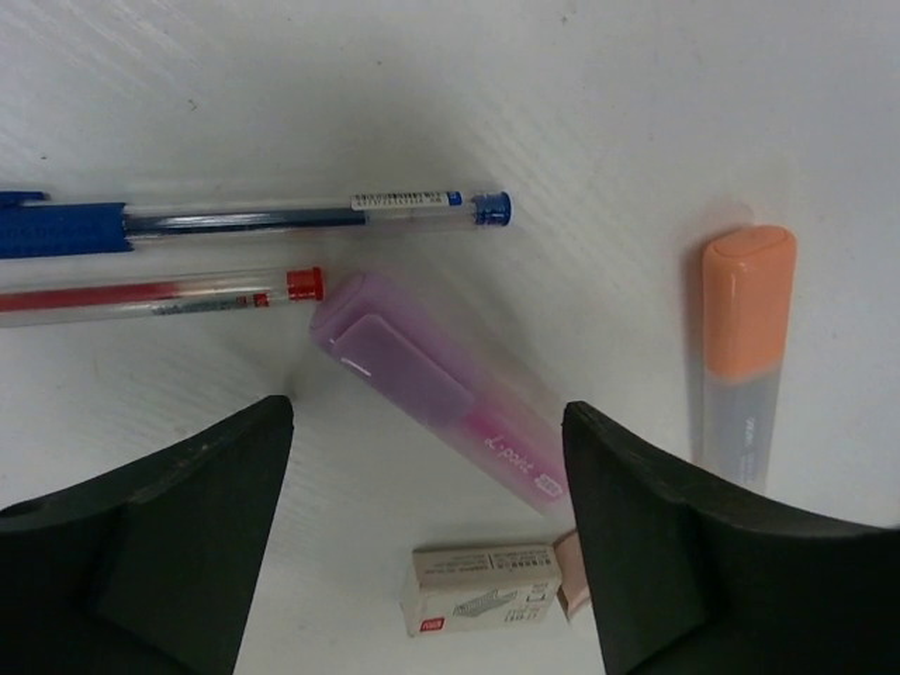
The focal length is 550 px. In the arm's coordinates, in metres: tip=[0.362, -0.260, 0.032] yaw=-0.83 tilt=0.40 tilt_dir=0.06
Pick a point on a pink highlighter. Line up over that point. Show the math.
Pink highlighter: pixel (443, 395)
Where the gripper would land: (424, 408)
Offset right in the image ≈ 0.005 m
Offset up in the image ≈ 0.007 m
Image right, in the arm's axes = (cos(yaw), sin(yaw)) = (cos(-0.83), sin(-0.83)) = (0.675, -0.738)
Image up, in the arm's axes = (-sin(yaw), cos(yaw)) = (0.738, 0.675)
Move = offset right × image right + offset up × image up = 0.005 × (0.675, -0.738) + 0.007 × (0.738, 0.675) = (0.009, 0.001) m
Goal = tip + move = (0.362, -0.260) + (0.009, 0.001) = (0.371, -0.259) m
Distance to move = √(0.009² + 0.001²) = 0.009 m
Lined up before moving (within 0.02 m)? 0.009 < 0.02, so yes
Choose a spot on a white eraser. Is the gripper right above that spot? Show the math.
White eraser: pixel (485, 588)
Where the gripper would land: (424, 408)
Offset right in the image ≈ 0.020 m
Offset up in the image ≈ -0.081 m
Image right, in the arm's axes = (cos(yaw), sin(yaw)) = (cos(-0.83), sin(-0.83)) = (0.675, -0.738)
Image up, in the arm's axes = (-sin(yaw), cos(yaw)) = (0.738, 0.675)
Move = offset right × image right + offset up × image up = 0.020 × (0.675, -0.738) + (-0.081) × (0.738, 0.675) = (-0.046, -0.069) m
Goal = tip + move = (0.362, -0.260) + (-0.046, -0.069) = (0.316, -0.329) m
Distance to move = √((-0.046)² + (-0.069)²) = 0.083 m
Lined up (within 0.02 m)? 0.083 ≥ 0.02, so no
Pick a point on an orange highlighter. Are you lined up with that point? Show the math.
Orange highlighter: pixel (746, 339)
Where the gripper would land: (424, 408)
Offset right in the image ≈ 0.091 m
Offset up in the image ≈ 0.015 m
Image right, in the arm's axes = (cos(yaw), sin(yaw)) = (cos(-0.83), sin(-0.83)) = (0.675, -0.738)
Image up, in the arm's axes = (-sin(yaw), cos(yaw)) = (0.738, 0.675)
Move = offset right × image right + offset up × image up = 0.091 × (0.675, -0.738) + 0.015 × (0.738, 0.675) = (0.072, -0.057) m
Goal = tip + move = (0.362, -0.260) + (0.072, -0.057) = (0.434, -0.317) m
Distance to move = √(0.072² + (-0.057)²) = 0.092 m
Lined up (within 0.02 m)? 0.092 ≥ 0.02, so no
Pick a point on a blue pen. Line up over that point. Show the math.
Blue pen: pixel (255, 217)
Where the gripper would land: (424, 408)
Offset right in the image ≈ -0.034 m
Offset up in the image ≈ 0.054 m
Image right, in the arm's axes = (cos(yaw), sin(yaw)) = (cos(-0.83), sin(-0.83)) = (0.675, -0.738)
Image up, in the arm's axes = (-sin(yaw), cos(yaw)) = (0.738, 0.675)
Move = offset right × image right + offset up × image up = -0.034 × (0.675, -0.738) + 0.054 × (0.738, 0.675) = (0.017, 0.062) m
Goal = tip + move = (0.362, -0.260) + (0.017, 0.062) = (0.379, -0.198) m
Distance to move = √(0.017² + 0.062²) = 0.064 m
Lined up before moving (within 0.02 m)? 0.064 ≥ 0.02, so no
